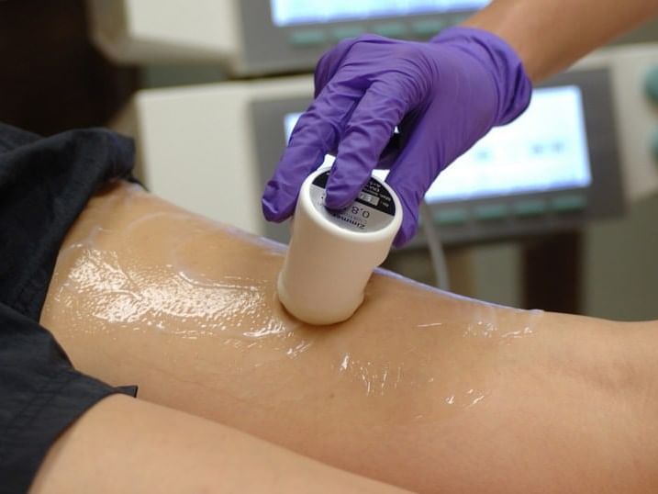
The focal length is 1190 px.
Q1. What depth does the camera see the grey cable located at x=435, y=247 at?
A1. It's roughly 87.7 cm from the lens.

Q2. Can you tell how far the white ultrasound handpiece located at x=336, y=250 is from the camera?
A2. About 59.6 cm from the camera.

Q3. What's the z-distance of the purple latex glove located at x=407, y=101 from the camera?
A3. Depth: 67.8 cm.

